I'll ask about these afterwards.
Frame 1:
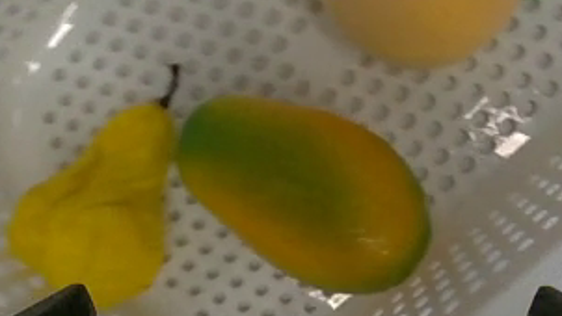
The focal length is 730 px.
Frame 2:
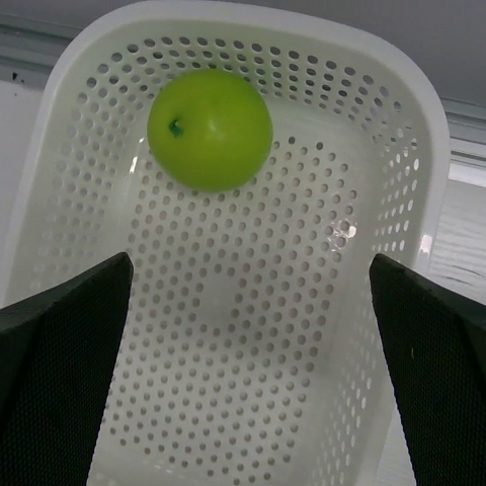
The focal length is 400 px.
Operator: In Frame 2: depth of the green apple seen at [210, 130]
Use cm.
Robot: 23.4 cm
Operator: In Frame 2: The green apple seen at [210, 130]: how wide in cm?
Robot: 8.0 cm
